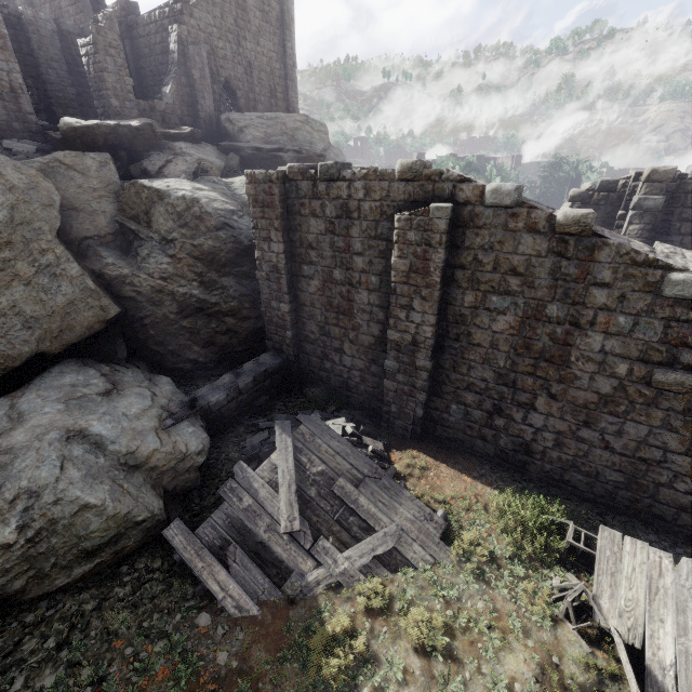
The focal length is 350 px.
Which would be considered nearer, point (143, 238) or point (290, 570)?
point (290, 570)

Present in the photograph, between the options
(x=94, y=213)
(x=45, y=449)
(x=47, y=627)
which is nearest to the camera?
(x=47, y=627)

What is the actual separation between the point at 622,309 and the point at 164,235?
539 inches

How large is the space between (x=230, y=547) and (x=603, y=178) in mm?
17326

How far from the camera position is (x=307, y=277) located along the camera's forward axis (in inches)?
436

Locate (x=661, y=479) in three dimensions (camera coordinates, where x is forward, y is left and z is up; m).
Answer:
(7.79, -7.10, -3.01)

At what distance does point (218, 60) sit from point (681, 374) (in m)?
27.5

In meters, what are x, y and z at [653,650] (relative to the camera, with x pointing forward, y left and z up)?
(5.61, -4.99, -4.94)

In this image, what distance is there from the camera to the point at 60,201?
11.1 m

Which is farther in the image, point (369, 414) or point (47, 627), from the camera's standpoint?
point (369, 414)

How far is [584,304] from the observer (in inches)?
287

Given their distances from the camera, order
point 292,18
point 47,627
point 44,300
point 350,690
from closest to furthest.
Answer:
point 350,690 < point 47,627 < point 44,300 < point 292,18

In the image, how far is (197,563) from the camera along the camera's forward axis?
6.54m

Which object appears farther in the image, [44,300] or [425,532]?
[44,300]

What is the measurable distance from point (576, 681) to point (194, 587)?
6.64m

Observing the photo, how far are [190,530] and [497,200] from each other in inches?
383

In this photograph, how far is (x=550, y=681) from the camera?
548cm

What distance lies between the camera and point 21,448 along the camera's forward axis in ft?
23.3

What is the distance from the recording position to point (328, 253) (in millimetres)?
10258

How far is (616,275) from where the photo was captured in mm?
6820

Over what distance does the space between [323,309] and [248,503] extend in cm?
612

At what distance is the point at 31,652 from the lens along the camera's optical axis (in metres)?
5.48

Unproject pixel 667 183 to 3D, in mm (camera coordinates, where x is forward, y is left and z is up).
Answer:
(11789, -10960, 5545)
